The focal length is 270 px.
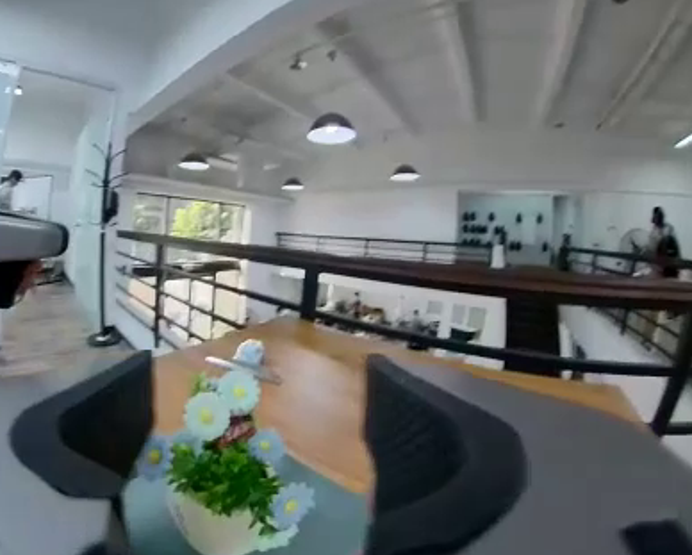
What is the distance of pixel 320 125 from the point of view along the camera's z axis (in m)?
2.589

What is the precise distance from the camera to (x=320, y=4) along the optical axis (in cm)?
87.9

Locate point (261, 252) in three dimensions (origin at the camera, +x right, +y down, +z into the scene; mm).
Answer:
(-366, -105, 1142)

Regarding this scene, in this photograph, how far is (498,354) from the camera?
80.7cm

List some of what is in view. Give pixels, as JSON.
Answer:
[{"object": "pot", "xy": [218, 532]}]

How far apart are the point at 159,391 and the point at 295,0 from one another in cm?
153.5

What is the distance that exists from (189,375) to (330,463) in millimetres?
325

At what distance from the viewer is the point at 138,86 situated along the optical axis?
1621mm

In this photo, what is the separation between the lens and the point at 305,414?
0.455m

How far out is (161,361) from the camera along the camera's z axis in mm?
504

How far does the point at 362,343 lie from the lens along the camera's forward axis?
31.32 inches

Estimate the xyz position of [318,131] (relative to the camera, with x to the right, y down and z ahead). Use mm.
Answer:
(-229, -1548, 2635)

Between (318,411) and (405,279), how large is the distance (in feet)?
1.682

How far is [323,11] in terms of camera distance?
36.51 inches
